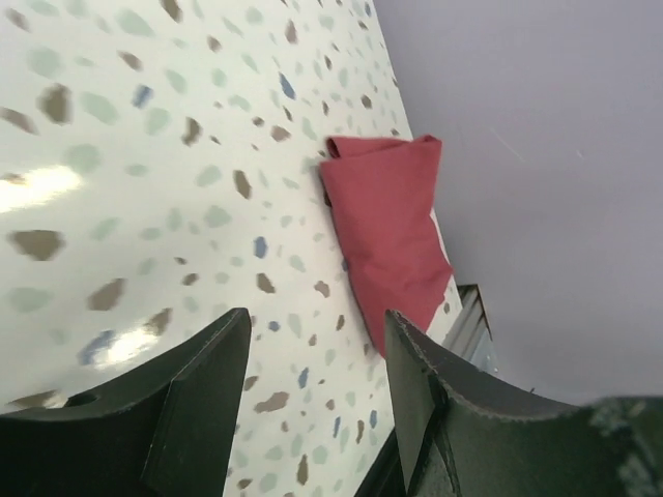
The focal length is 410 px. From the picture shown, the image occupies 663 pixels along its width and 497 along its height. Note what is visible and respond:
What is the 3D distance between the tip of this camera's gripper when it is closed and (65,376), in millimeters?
127

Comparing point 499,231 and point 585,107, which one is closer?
point 585,107

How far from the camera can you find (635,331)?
513mm

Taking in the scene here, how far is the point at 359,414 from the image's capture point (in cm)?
35.3

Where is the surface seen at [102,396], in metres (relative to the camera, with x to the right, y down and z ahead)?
(-0.043, 0.026, 0.072)

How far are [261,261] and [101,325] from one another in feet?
0.368

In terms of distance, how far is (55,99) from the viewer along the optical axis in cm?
19.3

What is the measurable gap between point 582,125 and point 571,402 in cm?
40.6

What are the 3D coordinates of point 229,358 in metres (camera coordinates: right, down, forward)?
(-0.032, 0.031, 0.118)

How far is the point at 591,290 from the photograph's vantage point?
1.707 ft

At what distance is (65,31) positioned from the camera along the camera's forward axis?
0.658 ft

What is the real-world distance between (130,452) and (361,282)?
298mm

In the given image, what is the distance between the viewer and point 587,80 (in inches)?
17.07

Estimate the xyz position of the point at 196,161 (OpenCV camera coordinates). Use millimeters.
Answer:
(-89, -57, 253)

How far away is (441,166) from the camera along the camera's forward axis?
550 mm

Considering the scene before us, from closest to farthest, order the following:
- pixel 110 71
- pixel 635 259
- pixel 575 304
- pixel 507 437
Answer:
pixel 507 437, pixel 110 71, pixel 635 259, pixel 575 304

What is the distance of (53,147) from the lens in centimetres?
19.0

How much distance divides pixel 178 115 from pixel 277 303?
0.141 metres

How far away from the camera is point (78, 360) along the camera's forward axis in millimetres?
188

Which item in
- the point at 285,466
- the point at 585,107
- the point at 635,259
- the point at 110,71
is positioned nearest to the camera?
the point at 110,71

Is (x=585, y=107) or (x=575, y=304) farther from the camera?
(x=575, y=304)

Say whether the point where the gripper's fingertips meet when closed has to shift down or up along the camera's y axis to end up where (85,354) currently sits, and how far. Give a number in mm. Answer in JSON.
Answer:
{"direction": "down", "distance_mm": 25}

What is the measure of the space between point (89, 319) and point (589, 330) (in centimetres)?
58.5

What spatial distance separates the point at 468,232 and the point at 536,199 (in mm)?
99

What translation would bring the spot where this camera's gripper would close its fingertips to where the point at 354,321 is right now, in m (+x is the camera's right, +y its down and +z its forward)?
(0.023, 0.038, 0.215)

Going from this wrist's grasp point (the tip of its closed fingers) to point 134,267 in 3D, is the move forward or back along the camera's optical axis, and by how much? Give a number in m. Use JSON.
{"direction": "forward", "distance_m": 0.066}

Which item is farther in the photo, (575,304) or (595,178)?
(575,304)
